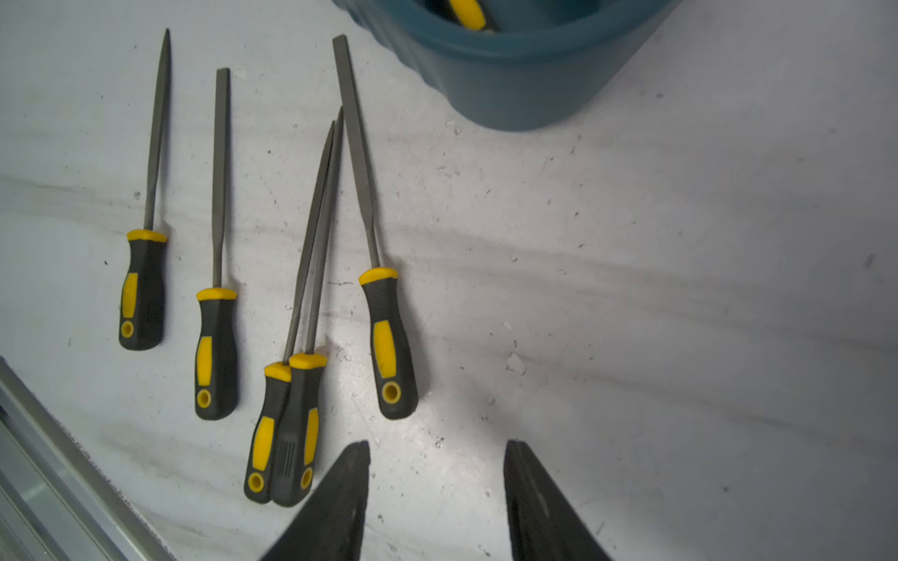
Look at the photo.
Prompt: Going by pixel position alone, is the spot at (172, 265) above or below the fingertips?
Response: Above.

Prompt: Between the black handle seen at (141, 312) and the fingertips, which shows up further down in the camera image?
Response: The fingertips.

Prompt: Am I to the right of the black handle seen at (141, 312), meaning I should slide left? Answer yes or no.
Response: Yes.

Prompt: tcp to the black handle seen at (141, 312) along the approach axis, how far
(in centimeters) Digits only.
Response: 7.8

